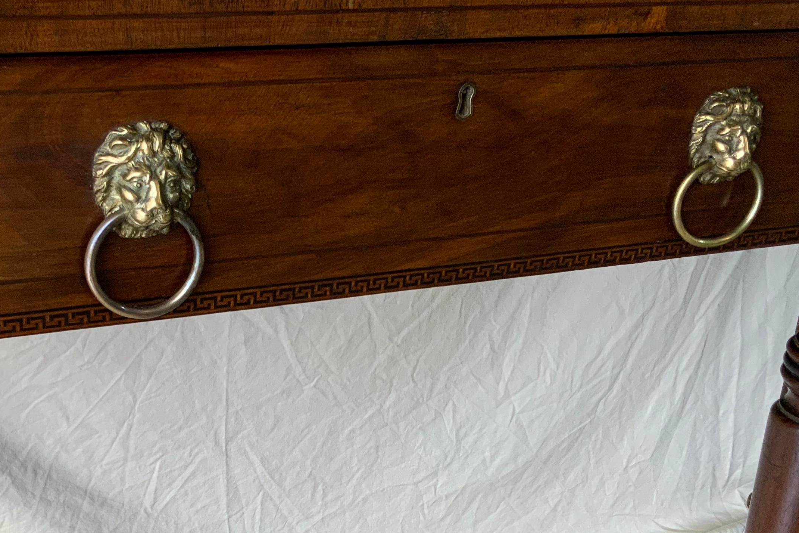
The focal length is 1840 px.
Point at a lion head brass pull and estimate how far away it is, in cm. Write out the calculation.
Position in the image: (144, 202)
Opposite edges: (141, 319), (147, 122)
Size in the image = √((147 - 141)² + (319 - 122)²) = 197 px
Real size ≈ 11.1 cm
Distance = focal length × real size / size in the image = 1840 × 11.1 / 197 = 103.7 cm
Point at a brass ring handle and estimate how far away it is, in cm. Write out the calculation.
Position in the image: (142, 309)
Opposite edges: (85, 273), (204, 268)
Size in the image = √((204 - 85)² + (273 - 268)²) = 119 px
Real size ≈ 6.9 cm
Distance = focal length × real size / size in the image = 1840 × 6.9 / 119 = 106.7 cm
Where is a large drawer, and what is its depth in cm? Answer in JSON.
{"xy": [315, 164], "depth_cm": 109.7}
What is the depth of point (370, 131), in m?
1.10
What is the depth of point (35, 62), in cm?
99.4
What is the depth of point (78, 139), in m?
1.02
